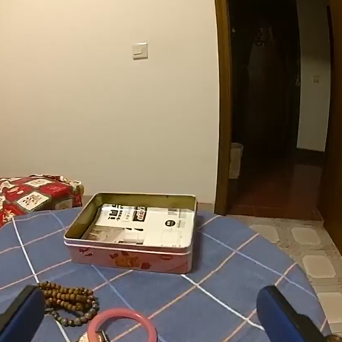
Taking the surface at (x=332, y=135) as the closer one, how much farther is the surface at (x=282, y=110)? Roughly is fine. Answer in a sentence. Subtracting the depth of the surface at (x=332, y=135) from that of the surface at (x=282, y=110) gives 4 feet.
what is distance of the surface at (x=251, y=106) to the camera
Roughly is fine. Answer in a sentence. The distance from the camera to the surface at (x=251, y=106) is 9 feet.
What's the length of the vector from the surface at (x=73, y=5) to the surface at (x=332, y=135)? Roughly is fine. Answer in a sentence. The surface at (x=73, y=5) and the surface at (x=332, y=135) sit about 6 feet from each other.
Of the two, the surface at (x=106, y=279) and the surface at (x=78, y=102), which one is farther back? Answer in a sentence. Between the surface at (x=106, y=279) and the surface at (x=78, y=102), the greater distance from the camera belongs to the surface at (x=78, y=102).
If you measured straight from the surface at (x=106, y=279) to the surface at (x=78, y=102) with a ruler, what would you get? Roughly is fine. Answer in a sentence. The segment joining the surface at (x=106, y=279) and the surface at (x=78, y=102) has a length of 5 feet.
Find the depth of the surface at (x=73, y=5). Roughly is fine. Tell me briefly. The scene depth at the surface at (x=73, y=5) is 4 feet.
